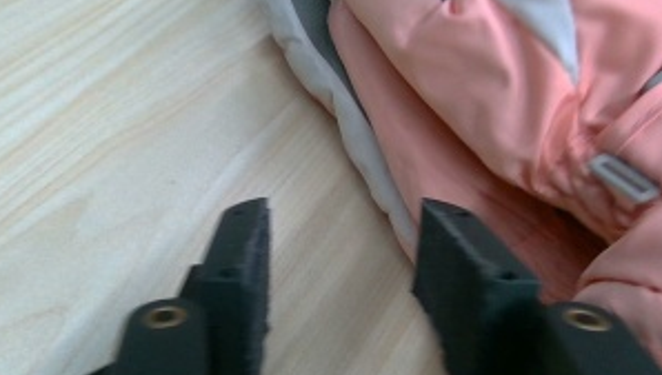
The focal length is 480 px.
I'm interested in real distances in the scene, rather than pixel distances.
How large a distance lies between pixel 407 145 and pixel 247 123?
0.061m

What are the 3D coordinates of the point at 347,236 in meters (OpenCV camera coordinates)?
(0.006, 0.017, 0.170)

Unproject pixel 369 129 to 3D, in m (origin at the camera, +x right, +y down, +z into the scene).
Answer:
(0.014, -0.021, 0.175)

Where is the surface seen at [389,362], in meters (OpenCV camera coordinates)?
(0.019, 0.056, 0.153)

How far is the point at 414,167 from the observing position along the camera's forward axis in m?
0.162

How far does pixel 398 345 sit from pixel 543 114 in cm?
8.3

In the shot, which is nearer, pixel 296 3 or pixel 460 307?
pixel 460 307

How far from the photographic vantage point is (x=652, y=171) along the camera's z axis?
0.418 feet

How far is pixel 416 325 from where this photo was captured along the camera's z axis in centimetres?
16.1

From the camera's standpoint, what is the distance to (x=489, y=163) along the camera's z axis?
0.147 meters

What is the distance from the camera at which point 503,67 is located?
0.459 feet

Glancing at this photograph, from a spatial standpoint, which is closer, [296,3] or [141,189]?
[141,189]

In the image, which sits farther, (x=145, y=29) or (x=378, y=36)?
(x=145, y=29)

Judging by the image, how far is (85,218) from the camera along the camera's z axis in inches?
5.98

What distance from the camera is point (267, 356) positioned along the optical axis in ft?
0.476

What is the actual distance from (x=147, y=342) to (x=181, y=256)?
0.314 ft

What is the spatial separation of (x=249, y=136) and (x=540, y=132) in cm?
9.8

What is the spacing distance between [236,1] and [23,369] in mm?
164

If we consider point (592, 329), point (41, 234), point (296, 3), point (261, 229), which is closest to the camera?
point (592, 329)

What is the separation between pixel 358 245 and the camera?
0.170 meters

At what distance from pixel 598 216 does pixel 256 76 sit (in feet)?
0.427

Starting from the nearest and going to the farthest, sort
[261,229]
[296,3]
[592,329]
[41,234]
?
1. [592,329]
2. [261,229]
3. [41,234]
4. [296,3]

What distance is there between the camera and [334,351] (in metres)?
0.150
